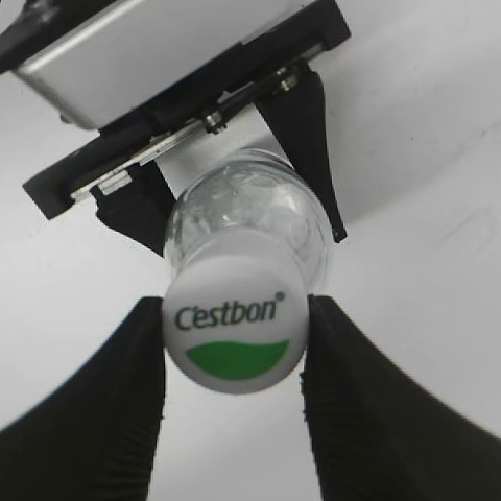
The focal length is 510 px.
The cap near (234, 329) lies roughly 2.1 cm from the fingertips.
